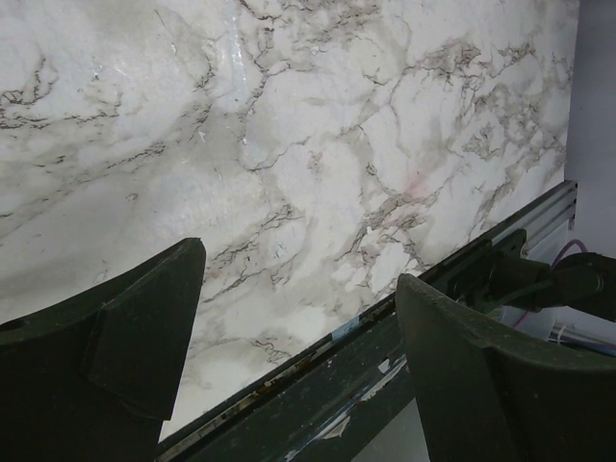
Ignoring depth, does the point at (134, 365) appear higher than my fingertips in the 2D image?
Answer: no
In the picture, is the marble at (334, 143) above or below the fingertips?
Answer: above
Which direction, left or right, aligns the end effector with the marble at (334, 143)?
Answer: right
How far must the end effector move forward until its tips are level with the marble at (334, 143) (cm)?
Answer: 15.1
